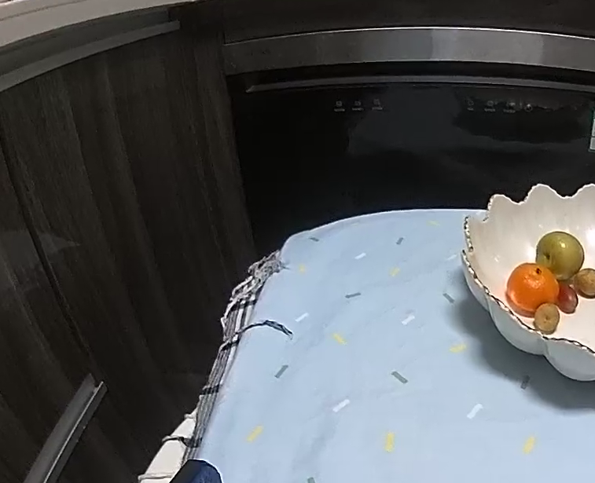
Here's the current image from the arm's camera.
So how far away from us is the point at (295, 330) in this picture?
The camera is 42.2 centimeters from the point at (295, 330).

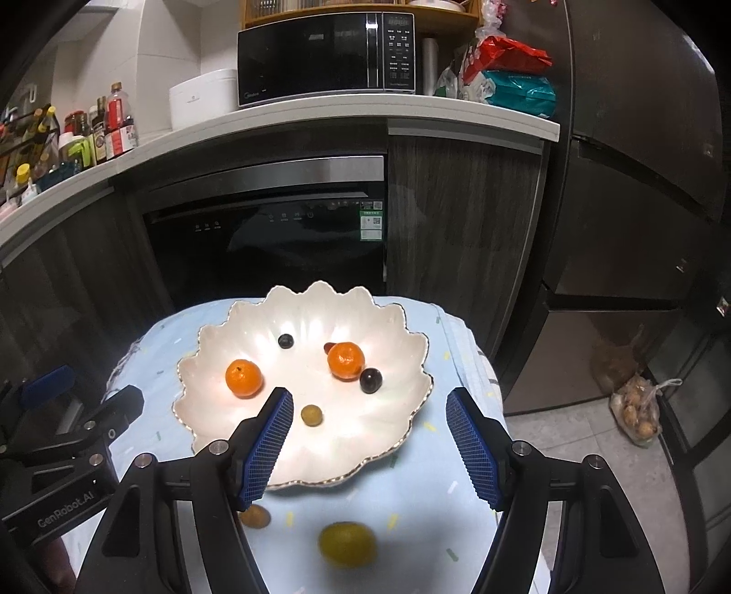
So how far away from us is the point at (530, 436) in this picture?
The camera is 72.7 centimeters from the point at (530, 436).

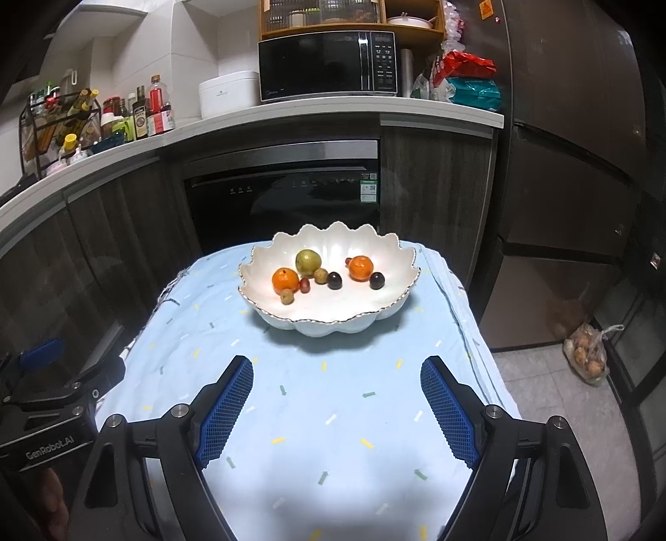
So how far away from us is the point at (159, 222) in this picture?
The camera is 61.1 centimeters from the point at (159, 222).

